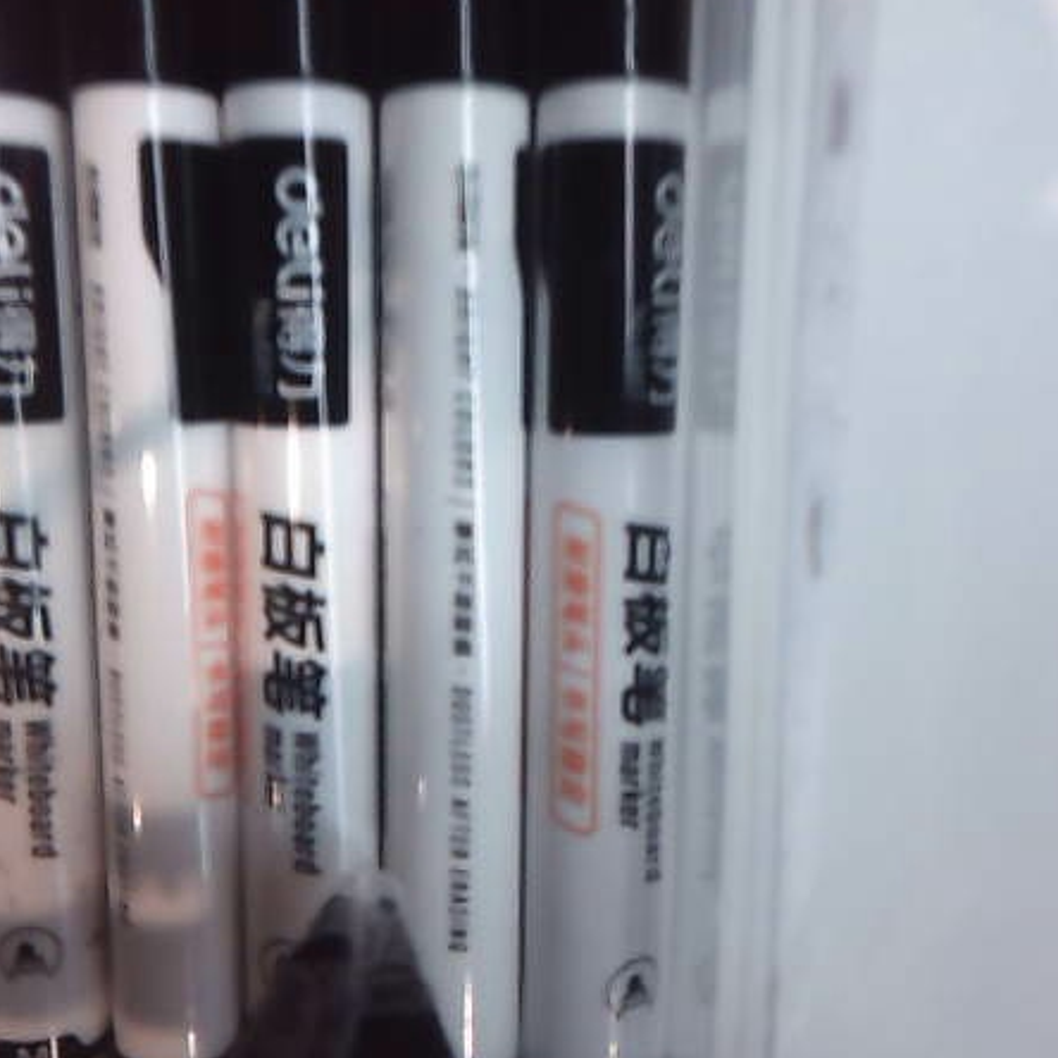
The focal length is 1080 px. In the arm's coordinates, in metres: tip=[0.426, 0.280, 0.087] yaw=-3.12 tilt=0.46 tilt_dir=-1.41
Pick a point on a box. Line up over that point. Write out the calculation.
Box: at (747, 413)
Where the gripper would land: (388, 848)
Gap right in the picture ~ 0.035 m
Gap up in the picture ~ 0.045 m
Picture right, in the arm's axes = (cos(yaw), sin(yaw)) = (cos(-3.12), sin(-3.12)) = (-1.000, -0.022)
Picture up, in the arm's axes = (-sin(yaw), cos(yaw)) = (0.022, -1.000)
Move = gap right * picture right + gap up * picture up = 0.035 * (-1.000, -0.022) + 0.045 * (0.022, -1.000) = (-0.034, -0.046) m
Goal = tip + move = (0.426, 0.280) + (-0.034, -0.046) = (0.392, 0.234) m
Distance to move = sqrt((-0.034)**2 + (-0.046)**2) = 0.057 m
Lined up already (within 0.02 m)? 0.057 >= 0.02, so no
